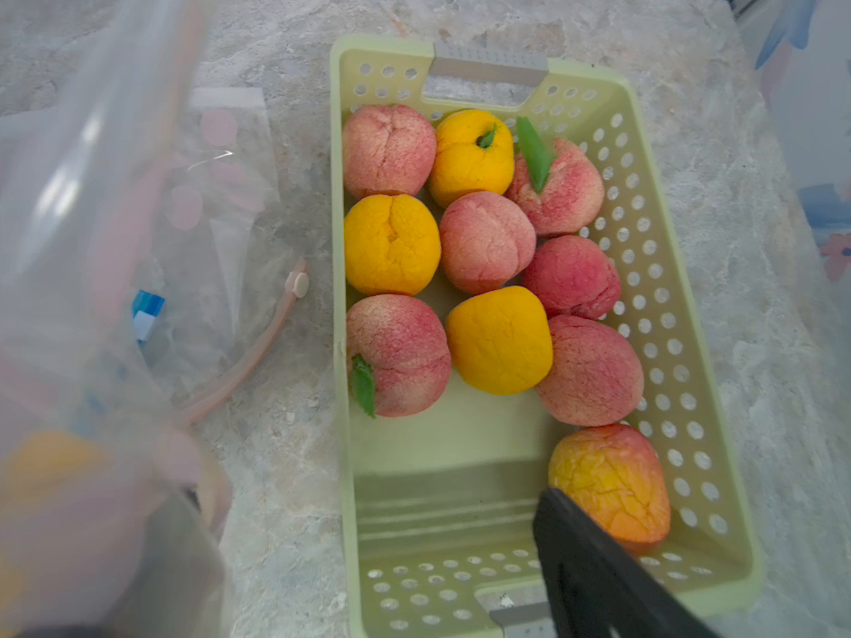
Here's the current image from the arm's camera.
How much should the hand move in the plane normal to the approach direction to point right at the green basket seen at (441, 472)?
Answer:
It's 4.5 centimeters right and 13.3 centimeters down.
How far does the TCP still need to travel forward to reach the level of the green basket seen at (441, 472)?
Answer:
Close to 12.1 centimeters.
